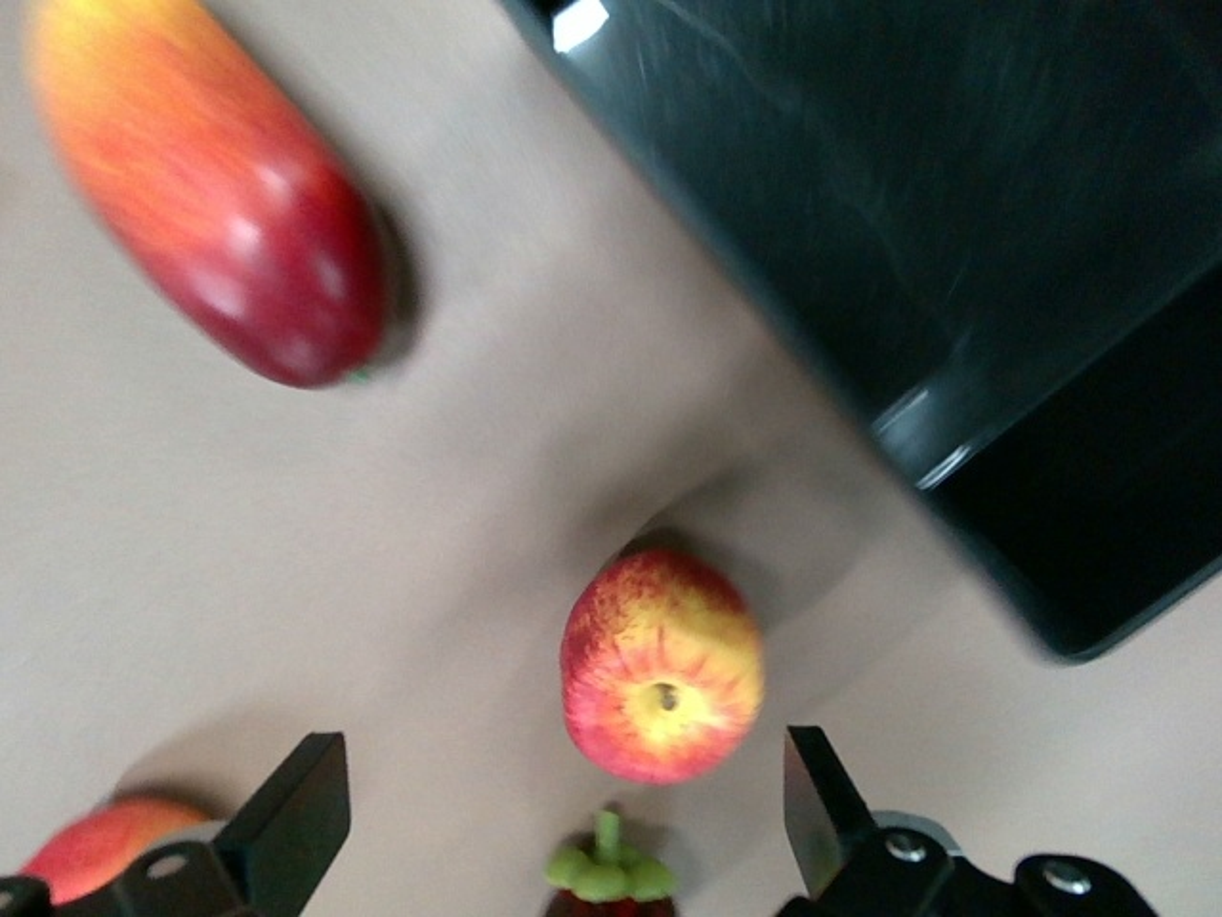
The apple at (659, 648) appears at a camera distance of 9 inches.
